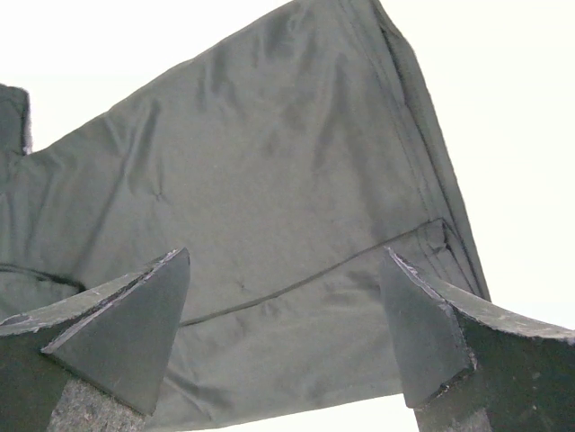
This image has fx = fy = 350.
Q: In terms of distance from the camera, by what margin does point (198, 22) exceed point (119, 297)? A rough figure will do.
A: Point (198, 22) is farther by 0.21 meters.
Q: Guess how far point (208, 275) is from the lens. A rough figure will do.
A: It's roughly 0.33 meters from the lens.
Q: What's the distance from my viewpoint to point (76, 387)? A rough figure will do.
A: Depth: 0.07 meters.
Q: Which has the lower depth value, point (226, 246) or point (407, 130)?
A: Closer: point (407, 130)
Q: does point (187, 209) sit further than 0.4 meters away from the lens
(Y/N)
A: N
Q: Report the point-to-point distance between point (119, 297) and point (208, 275). A rough figure will do.
A: approx 0.24 meters
